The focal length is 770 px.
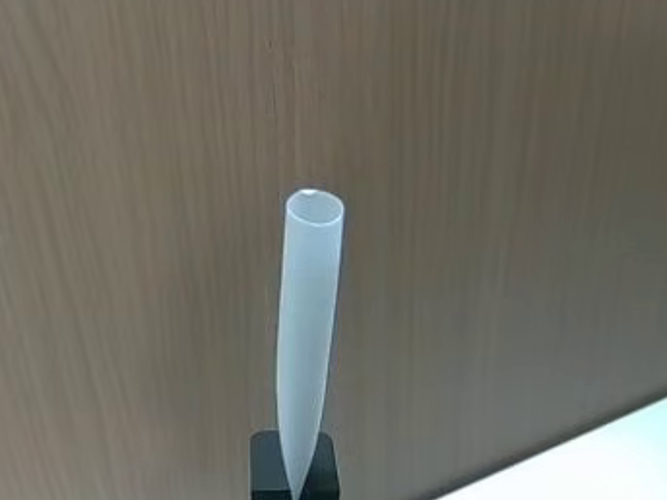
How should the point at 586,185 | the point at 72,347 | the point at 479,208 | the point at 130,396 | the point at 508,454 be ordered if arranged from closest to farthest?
the point at 72,347
the point at 130,396
the point at 479,208
the point at 586,185
the point at 508,454

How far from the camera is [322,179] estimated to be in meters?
0.361

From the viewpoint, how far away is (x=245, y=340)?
0.372m

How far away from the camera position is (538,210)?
1.464 ft

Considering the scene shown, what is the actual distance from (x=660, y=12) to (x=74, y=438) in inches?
14.98

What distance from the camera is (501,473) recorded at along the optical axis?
51.4 centimetres

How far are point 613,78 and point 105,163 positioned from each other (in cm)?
28.6

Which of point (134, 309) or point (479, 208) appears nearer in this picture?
point (134, 309)

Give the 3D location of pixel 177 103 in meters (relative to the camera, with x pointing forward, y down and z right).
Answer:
(0.310, -0.060, -0.064)

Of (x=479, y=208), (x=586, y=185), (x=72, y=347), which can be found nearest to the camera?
(x=72, y=347)

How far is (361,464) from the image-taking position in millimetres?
452

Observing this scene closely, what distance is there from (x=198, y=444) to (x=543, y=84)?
0.258m

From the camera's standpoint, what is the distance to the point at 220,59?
1.026 feet

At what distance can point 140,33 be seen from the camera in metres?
0.292

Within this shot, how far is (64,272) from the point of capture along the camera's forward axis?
12.20 inches

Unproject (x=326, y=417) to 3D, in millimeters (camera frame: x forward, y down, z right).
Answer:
(421, 93, -4)

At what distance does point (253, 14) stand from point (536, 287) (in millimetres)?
251

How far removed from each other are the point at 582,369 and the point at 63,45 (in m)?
0.401

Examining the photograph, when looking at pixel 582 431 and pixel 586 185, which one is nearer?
pixel 586 185

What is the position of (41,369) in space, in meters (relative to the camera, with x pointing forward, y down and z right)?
(0.320, 0.052, -0.127)

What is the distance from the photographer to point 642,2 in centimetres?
42.8

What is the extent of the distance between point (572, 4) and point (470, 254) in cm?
13.7

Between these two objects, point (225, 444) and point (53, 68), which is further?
point (225, 444)
